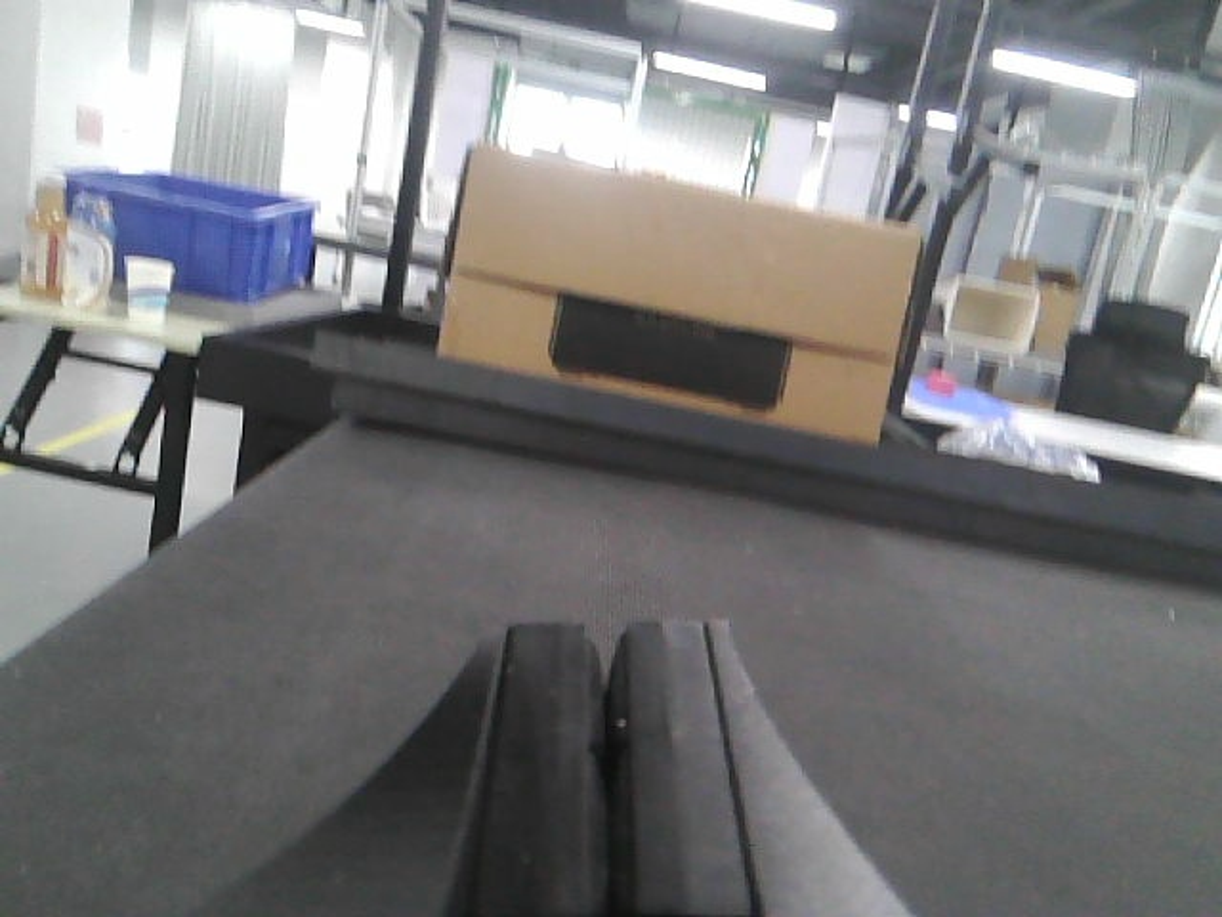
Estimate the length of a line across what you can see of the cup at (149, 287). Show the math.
Real size ≈ 8.8 cm
Edges: (149, 258), (149, 321)
Size in pixels = 321 - 258 = 63 px
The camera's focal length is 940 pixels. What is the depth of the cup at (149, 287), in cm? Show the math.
Distance from the camera = focal length · real size / size in pixels = 940 · 8.8 / 63 = 131.3 cm
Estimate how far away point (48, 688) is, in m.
0.423
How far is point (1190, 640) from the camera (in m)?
0.762
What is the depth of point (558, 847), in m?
0.078
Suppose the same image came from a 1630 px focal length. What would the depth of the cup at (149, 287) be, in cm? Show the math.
Distance from the camera = focal length · real size / size in pixels = 1630 · 8.8 / 63 = 227.7 cm
